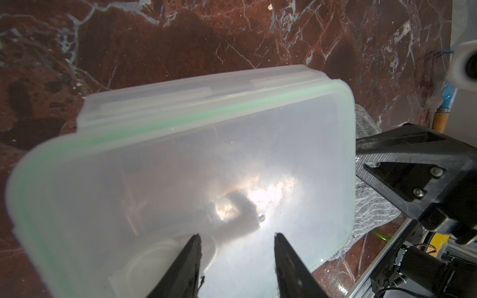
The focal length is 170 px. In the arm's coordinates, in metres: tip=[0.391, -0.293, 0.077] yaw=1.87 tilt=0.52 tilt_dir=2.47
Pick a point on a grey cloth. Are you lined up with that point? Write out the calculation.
Grey cloth: at (376, 211)
Going straight down, the gripper lands at: (203, 188)
Gap right in the image ~ 0.317 m
Gap up in the image ~ -0.100 m
Image right, in the arm's axes = (cos(yaw), sin(yaw)) = (cos(1.87), sin(1.87)) = (-0.295, 0.956)
Image up, in the arm's axes = (-sin(yaw), cos(yaw)) = (-0.956, -0.295)
Move = gap right * image right + gap up * image up = 0.317 * (-0.295, 0.956) + (-0.100) * (-0.956, -0.295) = (0.002, 0.333) m
New position = tip + move = (0.391, -0.293) + (0.002, 0.333) = (0.393, 0.040) m
Length of the move = sqrt(0.002**2 + 0.333**2) = 0.333 m
Lined up (within 0.02 m)? 0.333 >= 0.02, so no
